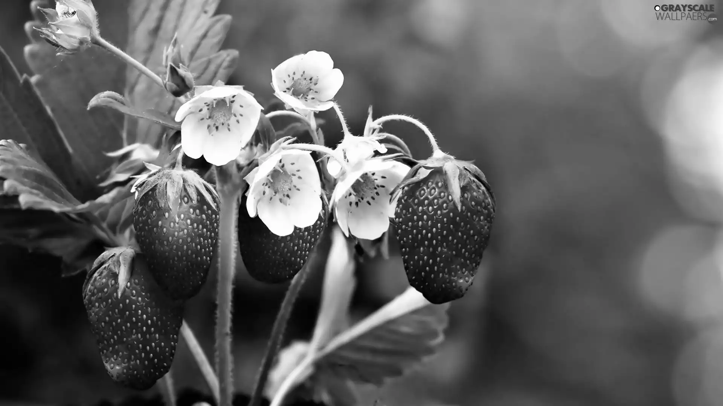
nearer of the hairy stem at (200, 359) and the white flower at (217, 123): white flower
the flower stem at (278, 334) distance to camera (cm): 22.4
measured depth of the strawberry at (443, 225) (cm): 18.0
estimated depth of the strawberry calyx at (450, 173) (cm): 18.0
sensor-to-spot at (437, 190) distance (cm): 18.0
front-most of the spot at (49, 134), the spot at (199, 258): spot at (199, 258)
